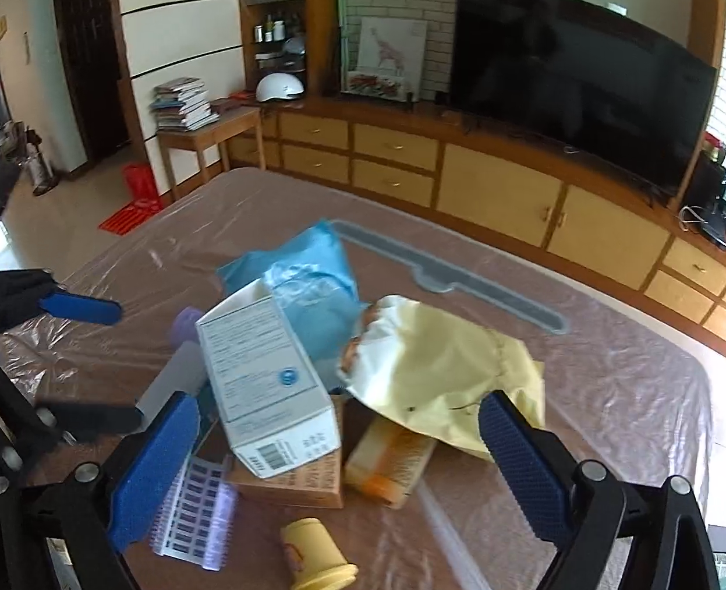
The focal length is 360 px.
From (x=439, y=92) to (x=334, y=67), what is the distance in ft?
2.079

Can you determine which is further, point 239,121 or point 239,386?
point 239,121

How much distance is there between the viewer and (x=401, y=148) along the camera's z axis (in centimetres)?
158.9

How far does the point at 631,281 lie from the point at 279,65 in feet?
7.392

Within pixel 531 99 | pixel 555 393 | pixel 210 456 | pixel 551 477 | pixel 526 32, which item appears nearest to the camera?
pixel 551 477

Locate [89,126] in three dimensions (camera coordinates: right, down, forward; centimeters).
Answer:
(-235.5, -150.6, 219.2)

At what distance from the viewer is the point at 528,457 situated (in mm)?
78

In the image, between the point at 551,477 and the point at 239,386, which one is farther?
the point at 239,386

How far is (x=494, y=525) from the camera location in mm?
178

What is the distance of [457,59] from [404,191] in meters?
0.719

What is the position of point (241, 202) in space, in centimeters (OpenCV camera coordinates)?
(-15.1, -11.6, 42.0)

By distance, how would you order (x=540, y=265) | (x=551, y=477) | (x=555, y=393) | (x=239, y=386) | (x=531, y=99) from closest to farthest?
(x=551, y=477) → (x=239, y=386) → (x=555, y=393) → (x=531, y=99) → (x=540, y=265)

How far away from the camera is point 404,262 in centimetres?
34.5

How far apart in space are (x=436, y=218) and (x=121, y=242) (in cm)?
157.0

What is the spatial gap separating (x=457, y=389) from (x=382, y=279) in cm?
16.3

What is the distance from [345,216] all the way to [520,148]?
1.372m

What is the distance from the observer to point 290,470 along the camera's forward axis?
161 mm

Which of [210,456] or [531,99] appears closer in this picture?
[210,456]

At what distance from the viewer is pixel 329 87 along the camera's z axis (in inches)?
73.80

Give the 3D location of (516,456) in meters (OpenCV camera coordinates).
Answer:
(0.042, 0.043, 0.084)

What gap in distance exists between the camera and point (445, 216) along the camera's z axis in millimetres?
1712

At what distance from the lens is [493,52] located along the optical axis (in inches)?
48.86

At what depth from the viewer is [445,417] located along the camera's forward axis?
177 mm
